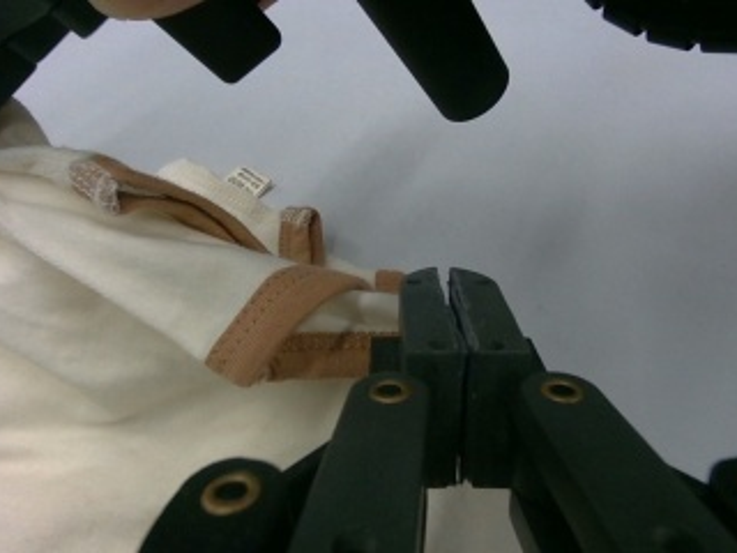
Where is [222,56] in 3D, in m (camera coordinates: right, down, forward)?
(-0.033, -0.050, 0.117)

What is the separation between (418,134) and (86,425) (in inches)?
7.02

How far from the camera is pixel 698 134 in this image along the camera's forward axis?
0.236 m

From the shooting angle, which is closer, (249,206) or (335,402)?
(335,402)

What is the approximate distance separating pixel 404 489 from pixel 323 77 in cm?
25.4

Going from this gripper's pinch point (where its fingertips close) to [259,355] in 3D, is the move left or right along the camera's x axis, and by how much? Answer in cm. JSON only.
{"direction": "left", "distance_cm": 3.8}

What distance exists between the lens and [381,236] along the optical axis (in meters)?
0.203

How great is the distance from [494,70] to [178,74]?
19.6cm

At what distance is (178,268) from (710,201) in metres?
0.220

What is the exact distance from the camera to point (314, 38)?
0.966 ft

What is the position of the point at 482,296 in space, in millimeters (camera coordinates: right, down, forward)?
(23, 4, 100)

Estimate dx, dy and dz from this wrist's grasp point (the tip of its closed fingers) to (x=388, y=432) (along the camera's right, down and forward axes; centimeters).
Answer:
(-1.5, 1.2, -5.0)

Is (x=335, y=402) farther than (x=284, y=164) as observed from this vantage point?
No

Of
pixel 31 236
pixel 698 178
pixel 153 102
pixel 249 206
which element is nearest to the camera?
pixel 31 236

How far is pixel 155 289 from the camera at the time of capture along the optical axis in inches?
3.93

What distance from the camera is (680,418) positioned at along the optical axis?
0.154 meters

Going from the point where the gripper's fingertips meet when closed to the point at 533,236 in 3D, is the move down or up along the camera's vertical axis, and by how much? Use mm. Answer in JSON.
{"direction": "up", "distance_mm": 24}

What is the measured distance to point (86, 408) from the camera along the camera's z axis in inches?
5.92

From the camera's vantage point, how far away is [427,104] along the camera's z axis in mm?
254

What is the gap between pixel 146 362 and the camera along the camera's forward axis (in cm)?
14.6

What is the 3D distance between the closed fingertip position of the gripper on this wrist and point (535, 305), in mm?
81

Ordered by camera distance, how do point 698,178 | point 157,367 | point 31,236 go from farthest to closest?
point 698,178, point 157,367, point 31,236

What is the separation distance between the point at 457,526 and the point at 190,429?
0.266ft

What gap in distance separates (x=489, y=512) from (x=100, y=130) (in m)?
0.237

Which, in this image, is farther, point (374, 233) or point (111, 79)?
point (111, 79)

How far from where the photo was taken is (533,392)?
6.9 centimetres

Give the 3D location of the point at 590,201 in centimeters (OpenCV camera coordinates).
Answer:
(9.7, -3.3, 21.2)
